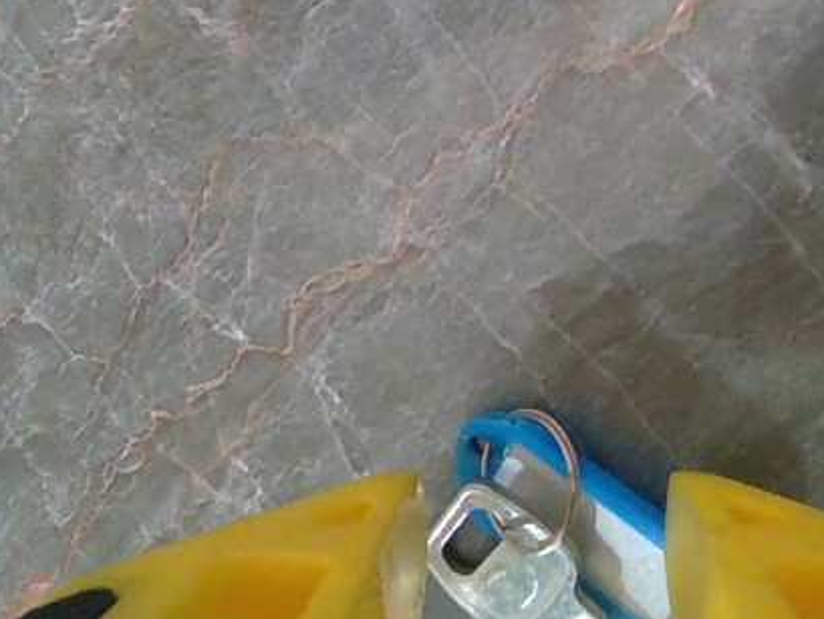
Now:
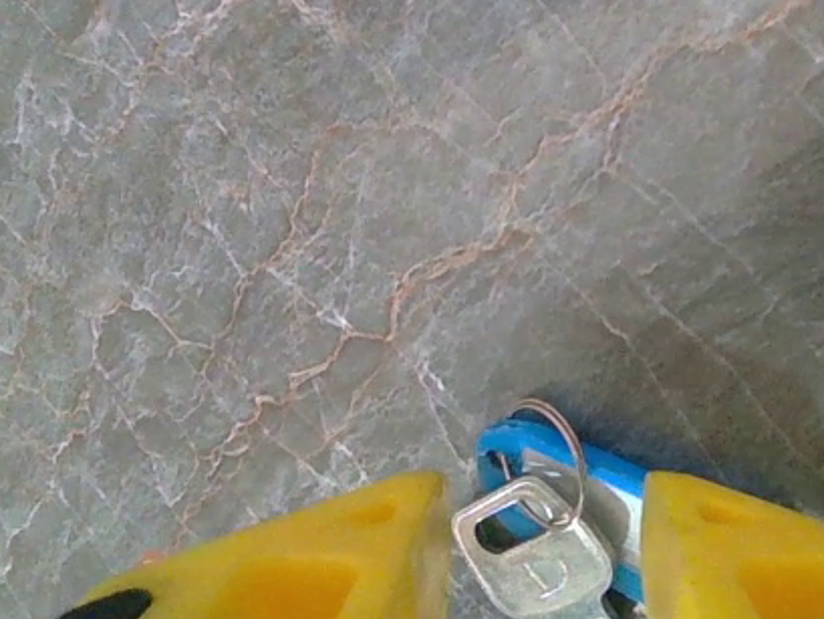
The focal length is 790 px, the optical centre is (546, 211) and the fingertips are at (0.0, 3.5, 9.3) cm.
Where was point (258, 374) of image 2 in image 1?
[154, 388]
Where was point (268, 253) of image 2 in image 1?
[166, 265]
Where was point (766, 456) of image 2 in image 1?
[649, 465]
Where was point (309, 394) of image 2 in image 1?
[205, 408]
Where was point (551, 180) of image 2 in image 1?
[444, 195]
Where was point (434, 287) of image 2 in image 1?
[330, 300]
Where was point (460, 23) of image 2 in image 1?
[358, 39]
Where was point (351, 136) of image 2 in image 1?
[250, 148]
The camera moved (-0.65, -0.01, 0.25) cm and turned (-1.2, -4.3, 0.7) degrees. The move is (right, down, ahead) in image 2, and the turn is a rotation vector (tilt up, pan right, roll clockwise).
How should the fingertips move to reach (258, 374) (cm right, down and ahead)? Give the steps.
Same point in image 1: (154, 388)
Lens distortion: small, but there's too little parallax to triangulate reliably
Depth by eye ≈ 13.7 cm
Right of the camera = (x - centre x) · depth / focal length = (258 - 546) · 13.7 / 790 = -5.0 cm
Down from the camera = (y - centre y) · depth / focal length = (374 - 211) · 13.7 / 790 = 2.8 cm
From the fingertips = (right, down, depth) - fingertips = (-5.0, 2.8, 13.7) - (0.0, 3.5, 9.3) = (-5.0, -0.7, 4.4) cm
Between the fingers? no
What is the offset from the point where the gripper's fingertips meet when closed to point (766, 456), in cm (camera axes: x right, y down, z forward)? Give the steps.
Same point in image 1: (649, 465)
Lens distortion: small
Without the rotation = (649, 465) rotated by (1.2, 4.3, -0.7) degrees = (712, 448)
Disparity in x = 712 - 766 = -54 px
Pixels from centre = 712 - 546 = 166 px
Depth = (focal length · move right - pixels from centre · move ahead) / disparity = (790 · (-0.65) - 166 · 0.25) / (-54) = (-513.5 - 41.5) / (-54) = -555 / (-54) = 10.3 cm
Right of the camera = (x - centre x) · depth / focal length = (766 - 546) · 10.3 / 790 = 2.9 cm
Down from the camera = (y - centre y) · depth / focal length = (456 - 211) · 10.3 / 790 = 3.2 cm
From the fingertips = (right, down, depth) - fingertips = (2.9, 3.2, 10.3) - (0.0, 3.5, 9.3) = (2.9, -0.3, 1.0) cm
Between the fingers? maybe
